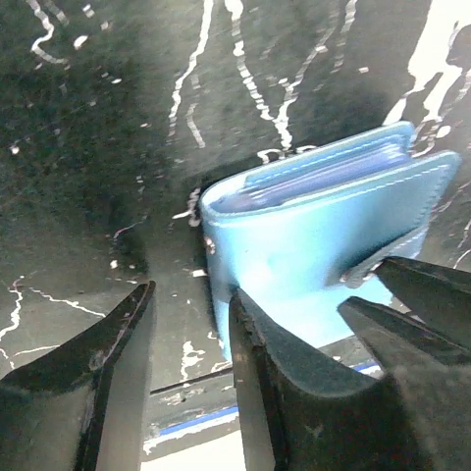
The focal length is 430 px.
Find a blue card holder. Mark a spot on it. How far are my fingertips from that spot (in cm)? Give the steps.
Where the fingertips would meet: at (189, 290), depth ≈ 14.9 cm
Blue card holder: at (324, 211), depth ≈ 12.7 cm
Forward = object depth − fingertip depth = 12.7 − 14.9 = -2.2 cm
Right of the fingertips ≈ 4.1 cm
Down from the fingertips ≈ -2.6 cm
Distance = √(forward² + right² + down²) = √((-2.2)² + 4.1² + (-2.6)²) = 5.3 cm
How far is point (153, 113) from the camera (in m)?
0.102
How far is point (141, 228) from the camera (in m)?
0.131
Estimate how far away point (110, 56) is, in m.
0.089
